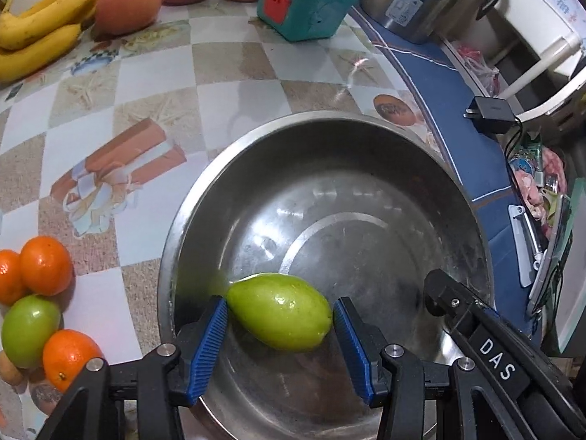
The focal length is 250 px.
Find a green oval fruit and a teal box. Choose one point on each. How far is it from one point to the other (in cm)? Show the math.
Green oval fruit: at (279, 308), depth ≈ 10.4 cm
Teal box: at (295, 17), depth ≈ 17.2 cm
Offset across the image ≈ 23.4 cm
Depth offset = 17.2 - 10.4 = 6.8 cm
Total distance = √(offset across the image² + depth offset²) = √(23.4² + 6.8²) = 24.4 cm
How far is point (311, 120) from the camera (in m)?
0.14
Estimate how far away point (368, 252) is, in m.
0.17
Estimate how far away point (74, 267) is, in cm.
12.0
